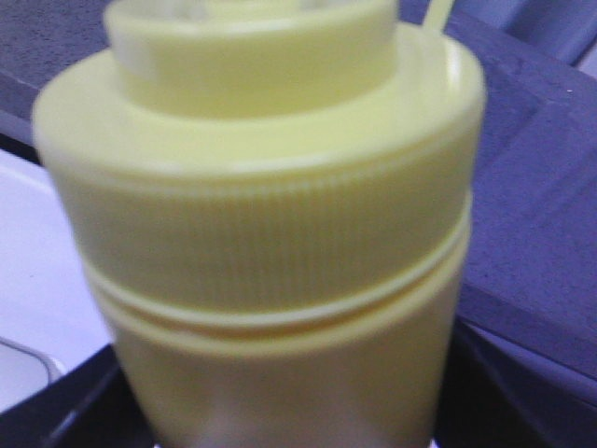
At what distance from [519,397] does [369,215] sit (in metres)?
0.035

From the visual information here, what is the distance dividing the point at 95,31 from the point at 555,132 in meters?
0.590

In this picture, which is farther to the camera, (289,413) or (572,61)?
(572,61)

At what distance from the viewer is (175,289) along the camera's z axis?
0.060 metres

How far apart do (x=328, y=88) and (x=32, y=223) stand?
0.381 metres

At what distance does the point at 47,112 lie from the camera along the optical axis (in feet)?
0.236

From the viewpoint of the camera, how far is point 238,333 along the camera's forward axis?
6.0 centimetres

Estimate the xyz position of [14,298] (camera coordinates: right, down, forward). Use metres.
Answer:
(-0.204, 0.062, 0.337)

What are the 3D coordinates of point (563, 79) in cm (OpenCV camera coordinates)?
(46.6, -23.2, 80.6)

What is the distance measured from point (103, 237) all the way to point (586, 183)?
0.647 meters

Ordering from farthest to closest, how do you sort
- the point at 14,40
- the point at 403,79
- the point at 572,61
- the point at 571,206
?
the point at 572,61 → the point at 571,206 → the point at 14,40 → the point at 403,79

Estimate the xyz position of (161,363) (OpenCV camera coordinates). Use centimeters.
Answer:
(-1.9, 2.1, 6.5)

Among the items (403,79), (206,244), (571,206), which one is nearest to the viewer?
(206,244)

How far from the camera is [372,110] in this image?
0.237 feet

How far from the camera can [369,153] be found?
0.064m

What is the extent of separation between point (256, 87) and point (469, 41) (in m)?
0.797

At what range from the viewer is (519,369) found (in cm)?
7.2

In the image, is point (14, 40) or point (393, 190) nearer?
point (393, 190)

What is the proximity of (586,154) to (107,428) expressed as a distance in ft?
2.350

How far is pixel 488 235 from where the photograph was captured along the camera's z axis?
0.432 metres

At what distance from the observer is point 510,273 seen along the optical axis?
40.7 cm

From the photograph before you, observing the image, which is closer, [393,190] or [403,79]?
[393,190]

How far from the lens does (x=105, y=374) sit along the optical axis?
7.0 centimetres
